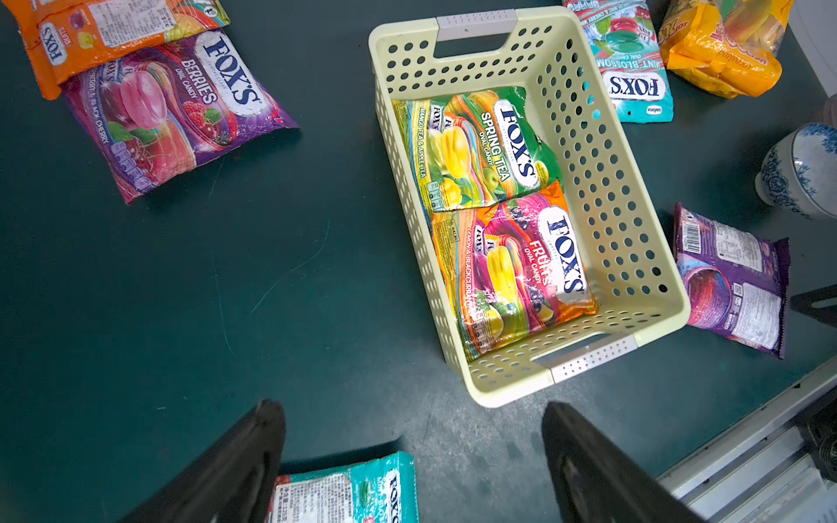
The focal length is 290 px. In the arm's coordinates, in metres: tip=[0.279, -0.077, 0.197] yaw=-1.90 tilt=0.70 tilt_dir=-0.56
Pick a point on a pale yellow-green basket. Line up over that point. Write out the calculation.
Pale yellow-green basket: pixel (610, 181)
Going straight down, the gripper lands at: (377, 354)
Error right in the image ≈ 0.217 m
Error up in the image ≈ 0.150 m
Image right, in the arm's axes = (cos(yaw), sin(yaw)) = (cos(-1.90), sin(-1.90)) = (-0.323, -0.946)
Image up, in the arm's axes = (-sin(yaw), cos(yaw)) = (0.946, -0.323)
Move = error right × image right + error up × image up = 0.217 × (-0.323, -0.946) + 0.150 × (0.946, -0.323) = (0.072, -0.254) m
New position = tip + move = (0.279, -0.077) + (0.072, -0.254) = (0.351, -0.331) m
Distance to move = √(0.072² + (-0.254)²) = 0.264 m
Lined up before moving (within 0.02 m)? 0.264 ≥ 0.02, so no
